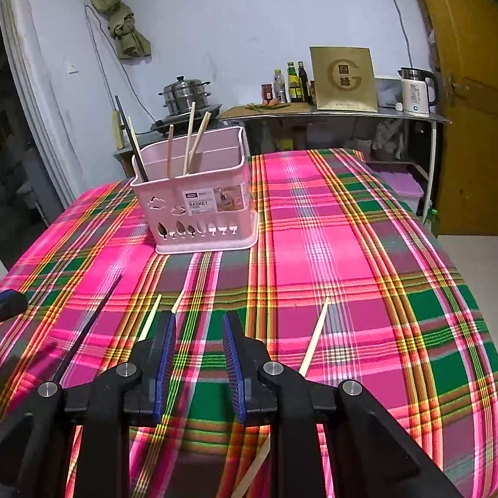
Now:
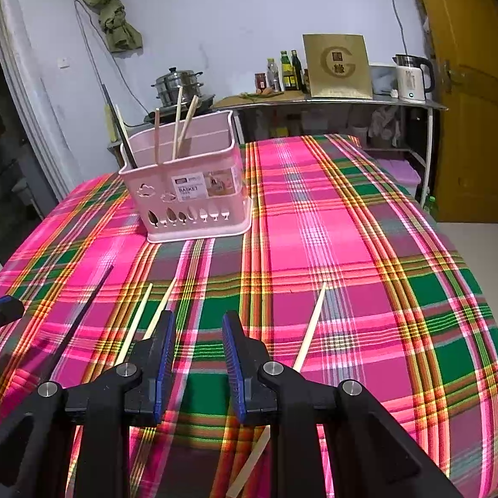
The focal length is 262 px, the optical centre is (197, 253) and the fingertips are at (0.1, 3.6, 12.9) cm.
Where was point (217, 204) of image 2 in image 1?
[225, 219]
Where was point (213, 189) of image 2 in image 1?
[222, 204]
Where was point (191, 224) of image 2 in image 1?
[199, 237]
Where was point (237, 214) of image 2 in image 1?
[244, 228]
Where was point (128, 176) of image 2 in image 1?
[139, 189]
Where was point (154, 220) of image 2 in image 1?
[163, 232]
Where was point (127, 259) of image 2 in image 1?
[135, 269]
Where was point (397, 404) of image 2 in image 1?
[393, 413]
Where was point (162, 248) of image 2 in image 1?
[170, 259]
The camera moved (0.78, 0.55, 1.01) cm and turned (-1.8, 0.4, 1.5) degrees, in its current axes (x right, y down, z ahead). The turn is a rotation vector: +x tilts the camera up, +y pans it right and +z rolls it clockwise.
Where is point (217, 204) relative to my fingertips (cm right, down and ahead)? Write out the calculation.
Match in image 1: (225, 219)
Lens distortion: small
Without the rotation = (225, 219) rotated by (1.8, -0.4, -1.5) degrees = (222, 210)
Disparity in y = 210 - 204 = 6 px, too small to triangulate
Estimated depth ~ 30.9 cm
Right of the camera = (x - centre x) * depth / focal length = (217 - 197) * 30.9 / 262 = 2.4 cm
Down from the camera = (y - centre y) * depth / focal length = (204 - 253) * 30.9 / 262 = -5.8 cm
From the fingertips = (right, down, depth) - fingertips = (2.4, -5.8, 30.9) - (0.1, 3.6, 12.9) = (2.3, -9.4, 18.0) cm
Would closing now pinch that exact spot? no
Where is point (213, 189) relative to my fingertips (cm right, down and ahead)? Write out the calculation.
Match in image 1: (222, 204)
Lens distortion: small
Without the rotation = (222, 204) rotated by (1.8, -0.4, -1.5) degrees = (219, 195)
Disparity in x = 219 - 213 = 6 px, too small to triangulate
Estimated depth ~ 29.5 cm
Right of the camera ~ 1.9 cm
Down from the camera ~ -7.5 cm
From the fingertips = (right, down, depth) - fingertips = (1.9, -7.5, 29.5) - (0.1, 3.6, 12.9) = (1.8, -11.1, 16.6) cm
Would closing now pinch that exact spot? no
